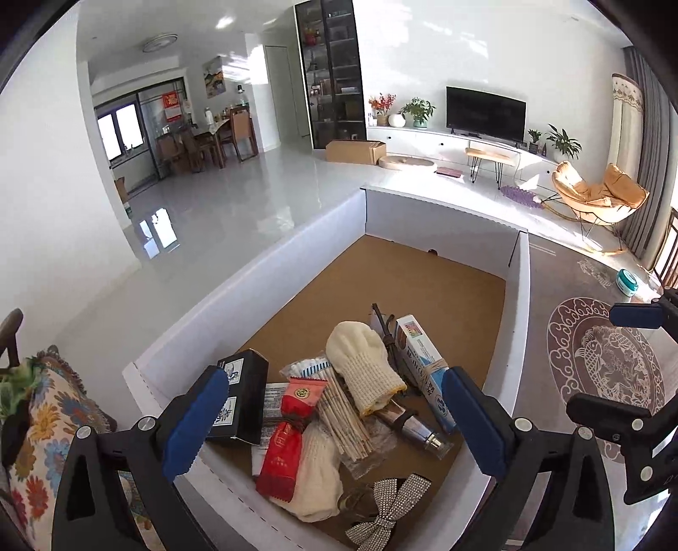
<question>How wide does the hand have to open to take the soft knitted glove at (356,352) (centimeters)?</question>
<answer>5.9 cm</answer>
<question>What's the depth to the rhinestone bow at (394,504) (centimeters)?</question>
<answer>16.3 cm</answer>
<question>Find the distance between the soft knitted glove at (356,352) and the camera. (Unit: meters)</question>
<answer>0.294 m</answer>
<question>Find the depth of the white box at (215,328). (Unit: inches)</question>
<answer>11.6 in</answer>
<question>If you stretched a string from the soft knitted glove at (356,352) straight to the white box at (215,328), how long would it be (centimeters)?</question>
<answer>17.2 cm</answer>
